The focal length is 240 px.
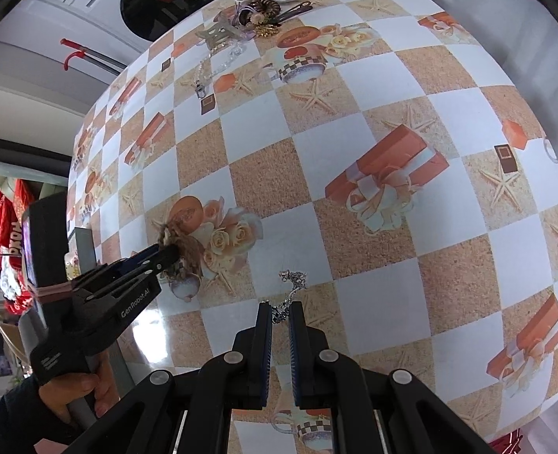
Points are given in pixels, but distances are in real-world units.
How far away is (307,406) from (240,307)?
153mm

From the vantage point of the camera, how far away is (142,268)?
0.178 metres

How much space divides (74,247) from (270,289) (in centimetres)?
41.0

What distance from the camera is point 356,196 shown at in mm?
179

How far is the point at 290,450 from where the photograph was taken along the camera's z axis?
16.0cm

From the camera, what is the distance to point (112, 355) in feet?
0.838

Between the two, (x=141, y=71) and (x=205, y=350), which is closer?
(x=205, y=350)

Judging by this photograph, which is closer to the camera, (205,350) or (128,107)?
(205,350)

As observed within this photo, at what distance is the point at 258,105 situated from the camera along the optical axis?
224mm

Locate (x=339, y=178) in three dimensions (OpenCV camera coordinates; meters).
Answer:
(0.048, -0.039, 0.186)

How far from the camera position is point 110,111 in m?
0.363

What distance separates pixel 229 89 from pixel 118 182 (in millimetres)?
218

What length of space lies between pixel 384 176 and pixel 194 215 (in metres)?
0.181

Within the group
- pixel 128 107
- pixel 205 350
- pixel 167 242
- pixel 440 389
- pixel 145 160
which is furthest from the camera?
pixel 128 107

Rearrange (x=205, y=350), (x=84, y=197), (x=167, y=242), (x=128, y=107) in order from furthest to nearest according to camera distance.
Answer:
(x=84, y=197), (x=128, y=107), (x=167, y=242), (x=205, y=350)

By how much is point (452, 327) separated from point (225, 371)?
0.168 metres

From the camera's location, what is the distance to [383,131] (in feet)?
0.577

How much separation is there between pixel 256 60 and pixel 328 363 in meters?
0.297

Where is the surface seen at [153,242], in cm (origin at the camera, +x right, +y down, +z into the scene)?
(-14.8, 1.5, 25.6)

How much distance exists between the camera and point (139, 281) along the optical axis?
0.521ft

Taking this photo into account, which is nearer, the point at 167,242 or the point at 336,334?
the point at 336,334

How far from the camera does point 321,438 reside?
0.153 m

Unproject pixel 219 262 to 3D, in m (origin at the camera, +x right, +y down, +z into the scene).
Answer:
(-0.056, 0.032, 0.217)
